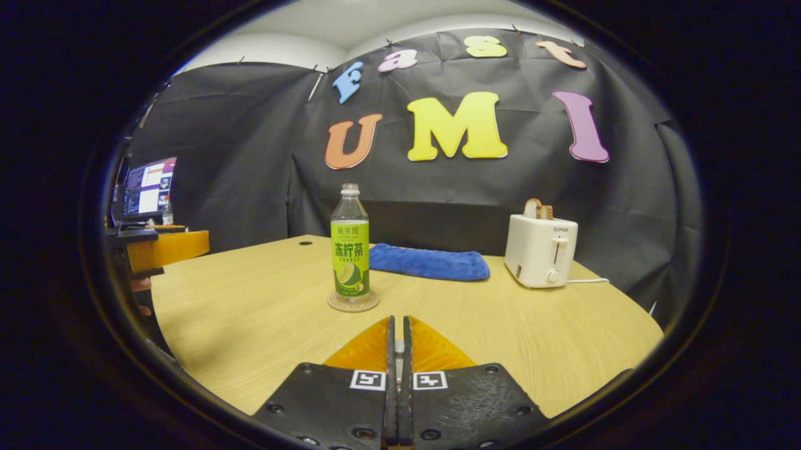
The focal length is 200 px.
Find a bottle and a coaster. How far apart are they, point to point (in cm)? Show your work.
Bottle: pixel (348, 217), depth: about 27.8 cm
Coaster: pixel (343, 307), depth: about 28.3 cm
Difference across the image: about 15.9 cm
Depth difference = 28.3 - 27.8 = 0.5 cm
Total distance = sqrt(difference across the image^2 + depth difference^2) = sqrt(15.9^2 + 0.5^2) = 15.9 cm
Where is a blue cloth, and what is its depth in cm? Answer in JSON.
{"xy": [438, 264], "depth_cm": 49.4}
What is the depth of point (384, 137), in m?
0.745
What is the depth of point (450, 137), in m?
0.624
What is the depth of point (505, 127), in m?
0.524
